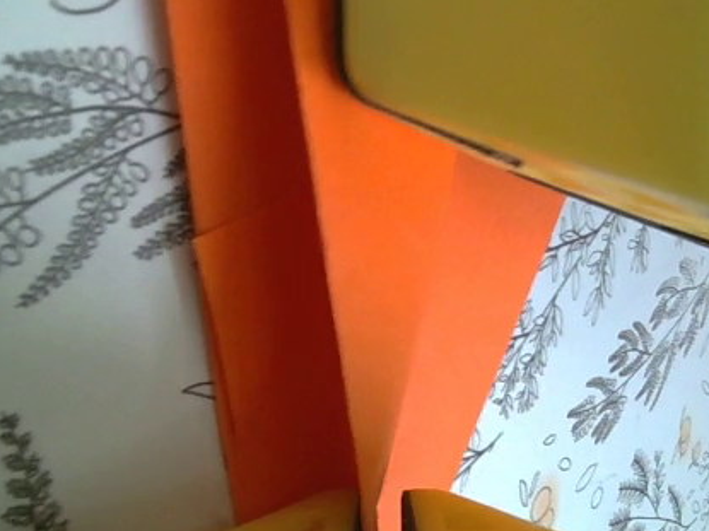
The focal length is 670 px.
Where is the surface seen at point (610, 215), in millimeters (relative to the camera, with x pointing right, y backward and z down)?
(60, -154, -12)

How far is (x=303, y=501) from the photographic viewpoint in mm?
84

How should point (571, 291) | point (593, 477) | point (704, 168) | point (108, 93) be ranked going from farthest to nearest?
point (593, 477) → point (571, 291) → point (108, 93) → point (704, 168)

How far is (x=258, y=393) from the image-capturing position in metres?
0.082

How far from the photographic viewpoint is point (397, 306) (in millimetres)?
84

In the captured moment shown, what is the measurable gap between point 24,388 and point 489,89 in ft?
0.166

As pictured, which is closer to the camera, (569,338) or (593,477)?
(569,338)

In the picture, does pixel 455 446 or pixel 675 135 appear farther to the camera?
pixel 455 446

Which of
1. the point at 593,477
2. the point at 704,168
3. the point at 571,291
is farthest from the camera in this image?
the point at 593,477

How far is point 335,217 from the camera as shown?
7.4cm

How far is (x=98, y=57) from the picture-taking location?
0.065 metres

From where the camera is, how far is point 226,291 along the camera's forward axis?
7.7cm

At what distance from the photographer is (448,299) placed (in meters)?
0.109

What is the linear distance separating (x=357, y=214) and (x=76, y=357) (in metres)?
0.033

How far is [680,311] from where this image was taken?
0.658 ft

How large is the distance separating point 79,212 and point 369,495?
0.048 metres

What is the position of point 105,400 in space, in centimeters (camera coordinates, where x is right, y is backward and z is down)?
(-2.6, -6.9, 1.4)

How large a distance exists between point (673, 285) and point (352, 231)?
15.0 cm

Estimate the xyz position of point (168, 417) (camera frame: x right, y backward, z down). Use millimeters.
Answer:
(-21, -75, 17)

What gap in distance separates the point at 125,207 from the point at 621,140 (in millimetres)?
47

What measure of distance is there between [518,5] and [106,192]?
0.042m

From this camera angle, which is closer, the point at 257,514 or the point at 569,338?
the point at 257,514

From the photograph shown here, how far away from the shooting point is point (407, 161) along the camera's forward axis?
0.081m
